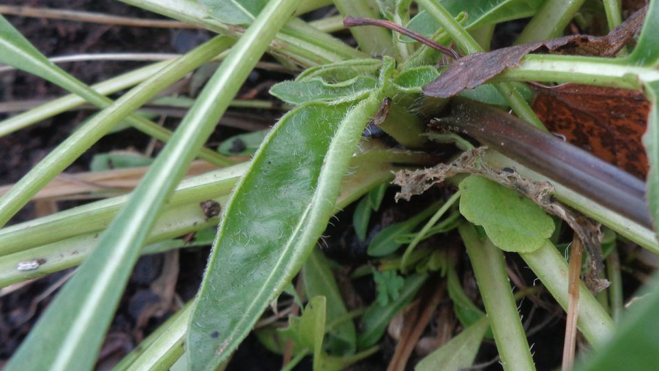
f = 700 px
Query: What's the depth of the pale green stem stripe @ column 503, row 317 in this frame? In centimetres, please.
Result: 14.8cm
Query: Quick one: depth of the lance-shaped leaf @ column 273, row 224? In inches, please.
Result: 4.5in
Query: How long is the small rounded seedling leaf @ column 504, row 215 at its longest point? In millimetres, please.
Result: 20mm
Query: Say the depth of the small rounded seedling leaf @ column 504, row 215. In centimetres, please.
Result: 14.0cm
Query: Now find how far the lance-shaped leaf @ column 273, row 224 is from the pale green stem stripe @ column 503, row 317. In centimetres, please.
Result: 6.0cm
